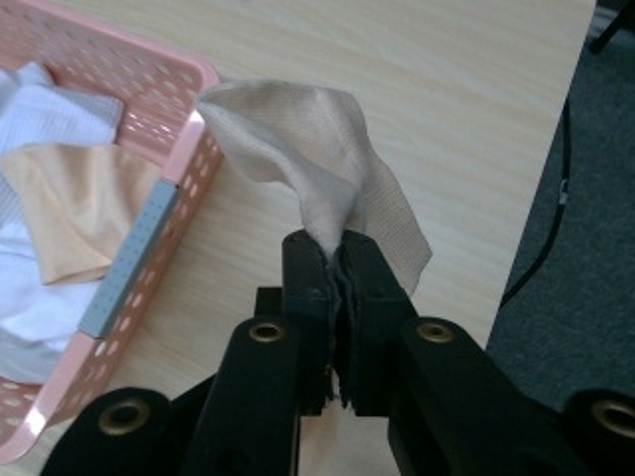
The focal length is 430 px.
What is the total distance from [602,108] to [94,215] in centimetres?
111.2

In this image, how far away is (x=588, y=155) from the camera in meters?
0.977

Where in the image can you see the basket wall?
[195,169]

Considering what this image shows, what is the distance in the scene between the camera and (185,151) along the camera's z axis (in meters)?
0.205

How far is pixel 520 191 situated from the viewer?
0.951 feet

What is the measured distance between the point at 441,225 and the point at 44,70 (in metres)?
0.296

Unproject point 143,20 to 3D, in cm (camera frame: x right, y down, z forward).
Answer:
(-13.3, -16.6, 31.8)

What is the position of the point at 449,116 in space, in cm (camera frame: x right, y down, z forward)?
(9.0, -8.4, 30.2)

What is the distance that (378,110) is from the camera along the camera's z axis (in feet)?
0.993

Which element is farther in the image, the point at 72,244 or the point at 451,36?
the point at 451,36

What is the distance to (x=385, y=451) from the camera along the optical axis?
253 mm

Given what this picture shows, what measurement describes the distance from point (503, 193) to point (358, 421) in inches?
6.75

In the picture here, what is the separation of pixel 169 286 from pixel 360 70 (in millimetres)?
200

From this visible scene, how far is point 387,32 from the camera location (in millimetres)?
317

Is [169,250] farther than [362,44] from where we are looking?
No

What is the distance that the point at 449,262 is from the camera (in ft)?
0.912

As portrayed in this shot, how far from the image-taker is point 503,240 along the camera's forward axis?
0.282m
